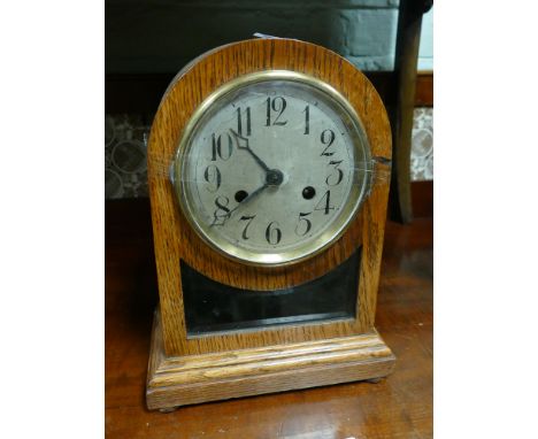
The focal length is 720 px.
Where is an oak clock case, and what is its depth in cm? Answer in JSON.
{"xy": [267, 225], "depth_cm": 59.1}
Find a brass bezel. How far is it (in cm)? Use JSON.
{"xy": [338, 220], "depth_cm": 60.0}
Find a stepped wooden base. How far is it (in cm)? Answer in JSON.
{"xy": [261, 369], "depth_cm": 61.4}
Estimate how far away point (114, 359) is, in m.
0.66
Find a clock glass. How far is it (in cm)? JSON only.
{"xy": [271, 167], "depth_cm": 57.3}
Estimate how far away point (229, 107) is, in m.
0.56
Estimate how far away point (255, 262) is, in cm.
59.5
